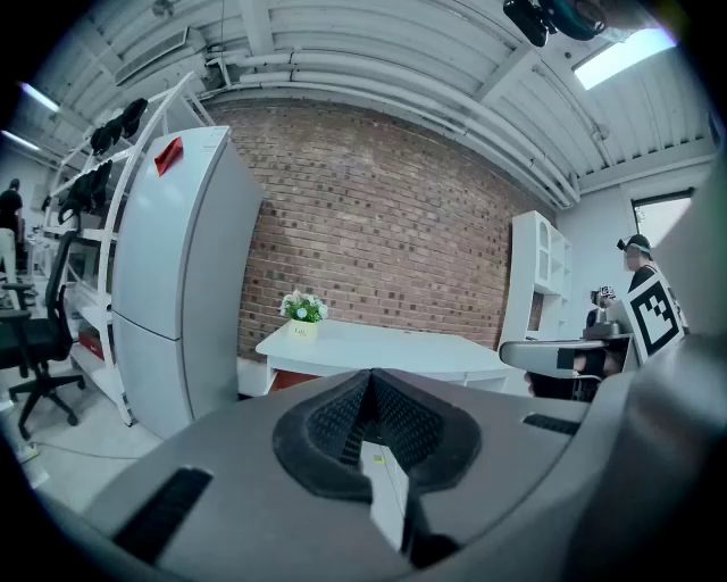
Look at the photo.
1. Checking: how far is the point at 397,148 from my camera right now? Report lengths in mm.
The distance between the lens and the point at 397,148 is 1121 mm.
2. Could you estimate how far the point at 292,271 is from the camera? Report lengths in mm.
The range from the camera to the point at 292,271 is 1035 mm.
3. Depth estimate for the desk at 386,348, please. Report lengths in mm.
The z-distance from the camera to the desk at 386,348 is 726 mm.
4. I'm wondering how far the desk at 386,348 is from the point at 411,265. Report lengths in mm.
Straight-line distance, the point at 411,265 to the desk at 386,348: 667 mm.
